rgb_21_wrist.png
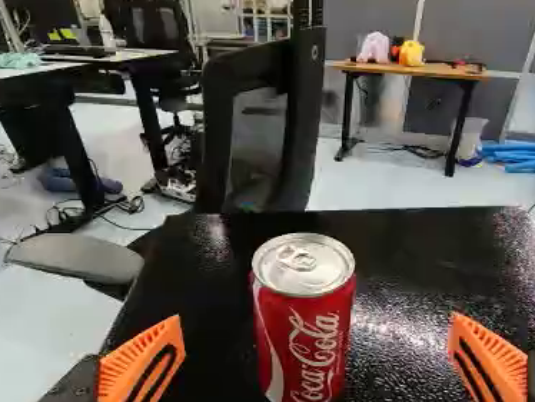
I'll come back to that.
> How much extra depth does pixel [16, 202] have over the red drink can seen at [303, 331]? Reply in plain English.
From the viewpoint, pixel [16, 202] is farther than the red drink can seen at [303, 331] by approximately 7.2 feet.
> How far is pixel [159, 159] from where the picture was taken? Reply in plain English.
In this image, the depth of pixel [159, 159] is roughly 8.0 feet.
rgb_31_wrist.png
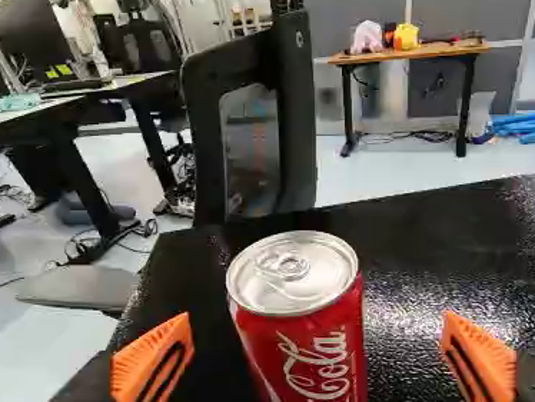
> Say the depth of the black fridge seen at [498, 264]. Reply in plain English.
The z-distance from the camera to the black fridge seen at [498, 264] is 0.9 feet.
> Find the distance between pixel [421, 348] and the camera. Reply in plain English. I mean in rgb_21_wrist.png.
Pixel [421, 348] sits 0.8 feet from the camera.
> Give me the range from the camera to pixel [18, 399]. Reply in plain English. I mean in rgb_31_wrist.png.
The distance from the camera to pixel [18, 399] is 4.0 feet.
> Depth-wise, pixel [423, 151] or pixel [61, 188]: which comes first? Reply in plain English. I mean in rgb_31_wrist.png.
Of pixel [423, 151] and pixel [61, 188], the shallower in depth is pixel [423, 151].
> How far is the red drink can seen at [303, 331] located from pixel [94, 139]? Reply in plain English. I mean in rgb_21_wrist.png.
The real-world distance between the red drink can seen at [303, 331] and pixel [94, 139] is approximately 12.0 feet.
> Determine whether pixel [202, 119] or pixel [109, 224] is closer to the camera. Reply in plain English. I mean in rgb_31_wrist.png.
Of the two, pixel [202, 119] and pixel [109, 224], the one nearest the camera is pixel [202, 119].
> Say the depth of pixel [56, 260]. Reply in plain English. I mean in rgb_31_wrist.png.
From where the picture was taken, pixel [56, 260] is about 6.8 feet away.
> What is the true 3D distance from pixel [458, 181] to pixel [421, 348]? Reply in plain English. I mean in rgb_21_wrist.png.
The segment joining pixel [458, 181] and pixel [421, 348] has a length of 8.5 feet.
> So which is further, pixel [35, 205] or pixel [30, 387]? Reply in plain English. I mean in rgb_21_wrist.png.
Depth comparison of pixel [35, 205] and pixel [30, 387]: the farther is pixel [35, 205].
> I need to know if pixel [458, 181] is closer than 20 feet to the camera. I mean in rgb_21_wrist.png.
Yes.
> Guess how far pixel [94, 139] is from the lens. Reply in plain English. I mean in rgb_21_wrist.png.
As far as I can tell, pixel [94, 139] is 11.2 feet from the camera.
